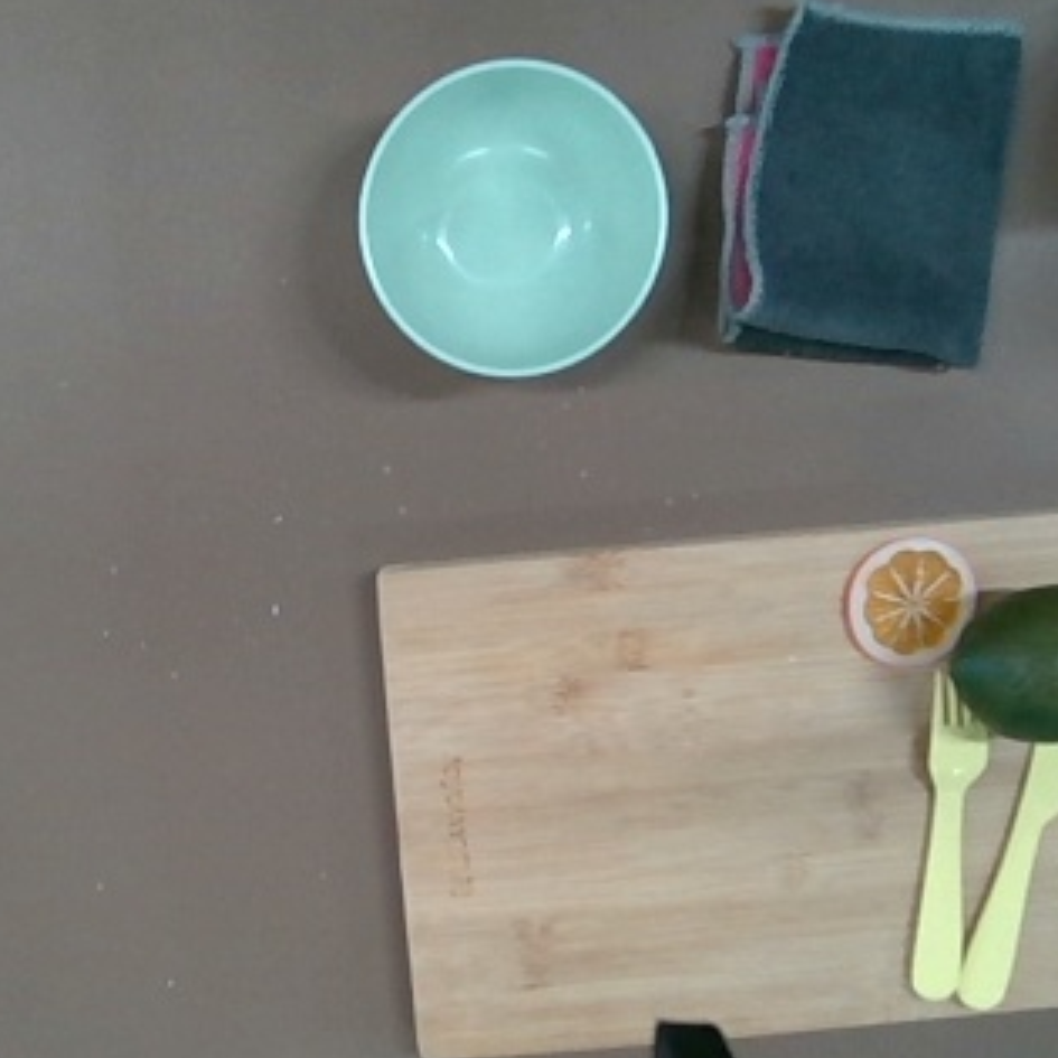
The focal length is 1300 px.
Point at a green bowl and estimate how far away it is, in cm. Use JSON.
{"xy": [512, 196], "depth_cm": 53.8}
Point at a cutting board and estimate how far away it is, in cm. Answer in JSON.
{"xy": [663, 784], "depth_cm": 58.7}
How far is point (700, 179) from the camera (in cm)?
55.1
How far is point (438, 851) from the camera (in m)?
0.595
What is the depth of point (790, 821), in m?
0.590
